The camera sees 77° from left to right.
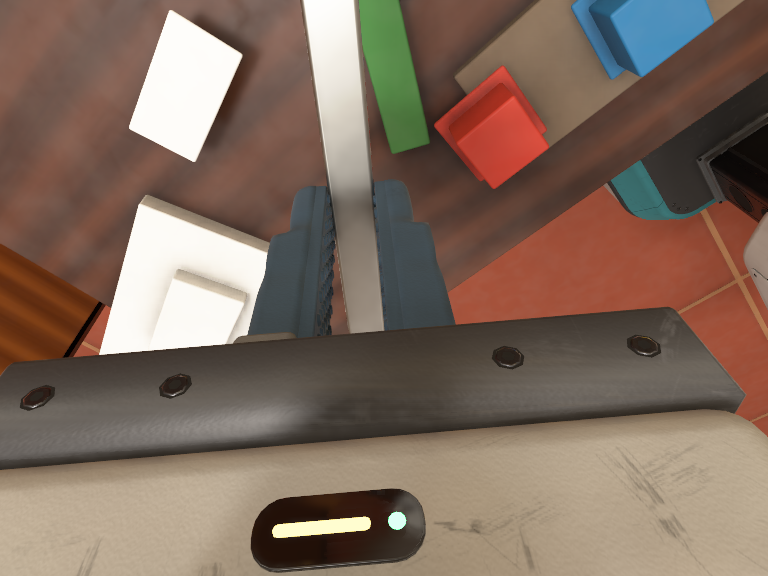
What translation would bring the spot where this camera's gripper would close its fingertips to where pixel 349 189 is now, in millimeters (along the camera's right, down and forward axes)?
(-1, -5, -7)

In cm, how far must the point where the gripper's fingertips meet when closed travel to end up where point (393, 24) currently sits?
20.1

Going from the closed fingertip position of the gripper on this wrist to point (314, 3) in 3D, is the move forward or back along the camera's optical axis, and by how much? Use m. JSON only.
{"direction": "back", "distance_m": 0.039}

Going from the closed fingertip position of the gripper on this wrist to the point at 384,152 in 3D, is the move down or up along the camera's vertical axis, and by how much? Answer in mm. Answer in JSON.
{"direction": "up", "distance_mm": 77}

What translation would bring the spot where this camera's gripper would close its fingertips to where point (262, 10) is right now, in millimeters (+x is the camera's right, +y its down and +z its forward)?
(-67, -149, 142)

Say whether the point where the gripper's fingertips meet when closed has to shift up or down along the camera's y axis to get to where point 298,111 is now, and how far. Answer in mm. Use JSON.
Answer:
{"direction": "up", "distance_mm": 100}

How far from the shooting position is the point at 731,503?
52mm

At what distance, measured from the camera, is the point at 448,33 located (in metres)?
0.317

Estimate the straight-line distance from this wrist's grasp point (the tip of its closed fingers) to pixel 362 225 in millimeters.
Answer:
6

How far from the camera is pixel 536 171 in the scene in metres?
0.382

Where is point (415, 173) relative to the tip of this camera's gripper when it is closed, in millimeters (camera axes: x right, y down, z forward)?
(35, -64, 215)

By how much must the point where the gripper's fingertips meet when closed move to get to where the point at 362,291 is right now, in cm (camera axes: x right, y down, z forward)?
(0.2, 2.8, 1.8)

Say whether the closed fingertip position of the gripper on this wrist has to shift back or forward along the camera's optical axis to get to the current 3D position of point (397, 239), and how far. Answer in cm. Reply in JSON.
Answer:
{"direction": "back", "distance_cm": 3.7}

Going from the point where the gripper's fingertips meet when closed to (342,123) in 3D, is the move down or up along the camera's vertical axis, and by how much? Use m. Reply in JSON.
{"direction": "up", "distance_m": 0.022}

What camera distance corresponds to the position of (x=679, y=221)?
1.323 m

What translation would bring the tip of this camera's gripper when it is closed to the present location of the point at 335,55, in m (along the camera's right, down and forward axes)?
(-0.003, -0.037, -0.032)

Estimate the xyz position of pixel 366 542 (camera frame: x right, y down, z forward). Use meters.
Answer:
(-0.002, 0.027, 0.051)

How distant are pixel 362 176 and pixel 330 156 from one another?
12mm

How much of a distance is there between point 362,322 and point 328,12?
107mm
